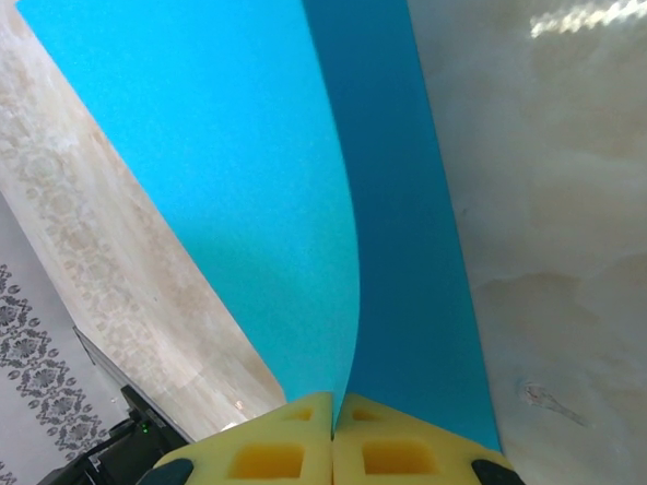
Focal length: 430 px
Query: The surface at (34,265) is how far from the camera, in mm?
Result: That's 625 millimeters.
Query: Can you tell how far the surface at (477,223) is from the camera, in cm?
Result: It's roughly 8.1 centimeters from the lens.
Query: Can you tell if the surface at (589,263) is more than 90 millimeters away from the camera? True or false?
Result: false
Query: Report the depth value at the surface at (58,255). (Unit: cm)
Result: 45.1 centimeters, roughly.
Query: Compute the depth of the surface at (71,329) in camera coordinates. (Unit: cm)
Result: Depth: 67.7 centimeters.
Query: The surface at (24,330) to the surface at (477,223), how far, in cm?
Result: Approximately 74.4 centimeters.
